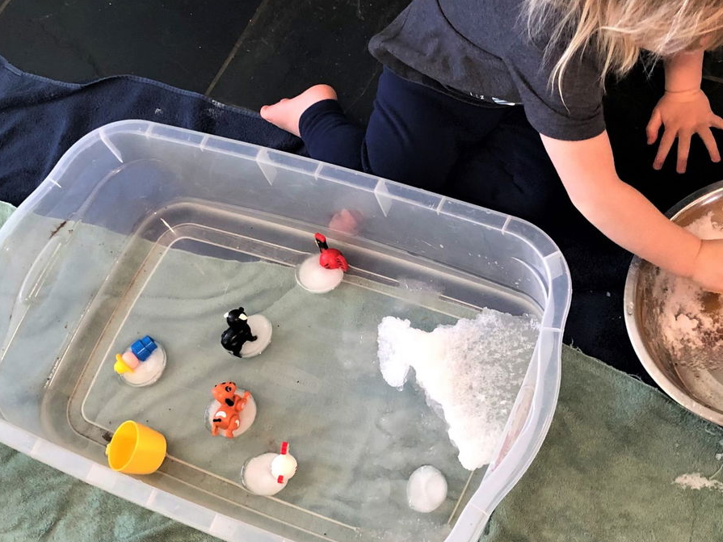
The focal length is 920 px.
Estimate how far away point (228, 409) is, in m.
1.081
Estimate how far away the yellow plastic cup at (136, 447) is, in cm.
106.3
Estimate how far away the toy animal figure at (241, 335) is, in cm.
110.8
